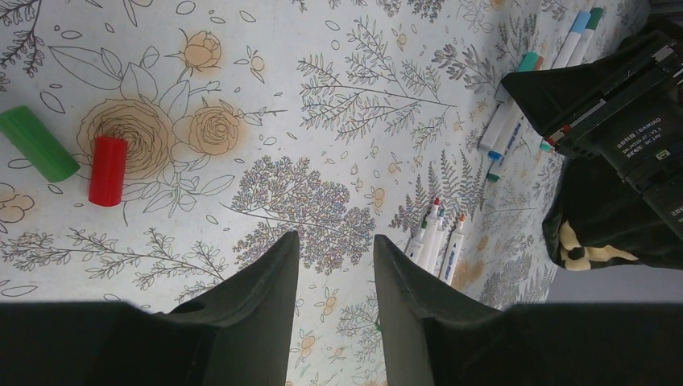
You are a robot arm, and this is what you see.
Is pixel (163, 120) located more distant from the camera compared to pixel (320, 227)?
no

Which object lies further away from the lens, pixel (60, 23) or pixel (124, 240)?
pixel (124, 240)

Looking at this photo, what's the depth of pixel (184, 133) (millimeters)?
176 millimeters

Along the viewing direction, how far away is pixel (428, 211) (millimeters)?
334 millimeters

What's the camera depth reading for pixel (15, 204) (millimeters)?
143 millimeters

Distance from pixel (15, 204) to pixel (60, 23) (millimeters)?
76 millimeters

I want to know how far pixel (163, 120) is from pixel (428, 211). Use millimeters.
243 millimeters

